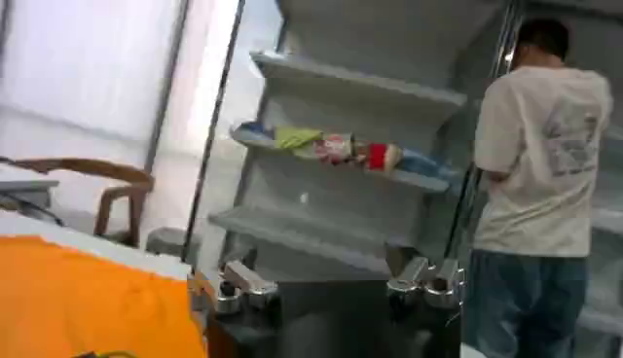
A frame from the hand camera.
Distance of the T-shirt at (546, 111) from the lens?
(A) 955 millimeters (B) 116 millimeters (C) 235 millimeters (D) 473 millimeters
(A)
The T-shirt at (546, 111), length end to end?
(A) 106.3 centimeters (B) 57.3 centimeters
(B)
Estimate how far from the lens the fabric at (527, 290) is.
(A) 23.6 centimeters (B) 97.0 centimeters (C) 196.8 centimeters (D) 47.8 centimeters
(B)
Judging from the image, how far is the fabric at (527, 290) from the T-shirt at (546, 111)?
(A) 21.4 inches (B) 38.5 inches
(A)
